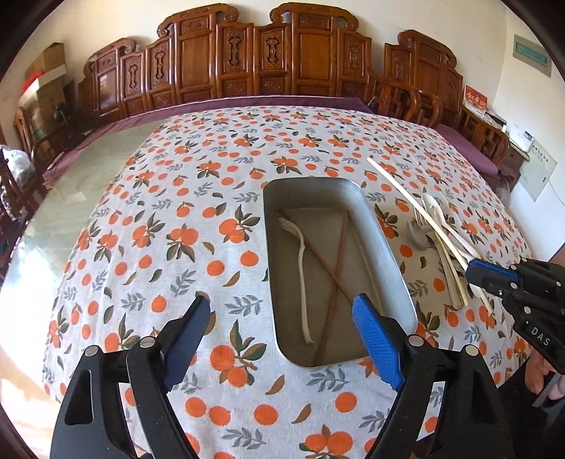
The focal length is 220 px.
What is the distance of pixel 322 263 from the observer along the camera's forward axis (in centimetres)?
24.6

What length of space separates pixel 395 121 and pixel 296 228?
634 millimetres

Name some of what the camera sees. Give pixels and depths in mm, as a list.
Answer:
- white plastic fork (301, 268): 244 mm
- metal tray (385, 248): 204 mm

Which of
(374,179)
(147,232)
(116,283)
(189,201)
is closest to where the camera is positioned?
(116,283)

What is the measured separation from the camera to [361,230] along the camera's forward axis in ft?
0.872

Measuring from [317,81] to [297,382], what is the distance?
1.378 meters

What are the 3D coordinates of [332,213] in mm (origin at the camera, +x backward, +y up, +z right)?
(-297, 37, 71)

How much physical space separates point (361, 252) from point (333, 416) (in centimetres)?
19.2

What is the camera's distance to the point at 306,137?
452 mm

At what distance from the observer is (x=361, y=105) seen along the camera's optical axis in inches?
39.03

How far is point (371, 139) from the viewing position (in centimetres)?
47.3

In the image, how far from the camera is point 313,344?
0.631 ft

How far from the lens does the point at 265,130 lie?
0.470 meters

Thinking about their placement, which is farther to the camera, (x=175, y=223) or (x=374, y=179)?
(x=374, y=179)

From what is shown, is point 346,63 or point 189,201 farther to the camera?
point 346,63

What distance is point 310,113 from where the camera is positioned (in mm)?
560

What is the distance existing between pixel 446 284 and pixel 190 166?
1.540ft

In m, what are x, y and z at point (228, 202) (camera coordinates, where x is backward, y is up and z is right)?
(-0.310, 0.055, -0.079)
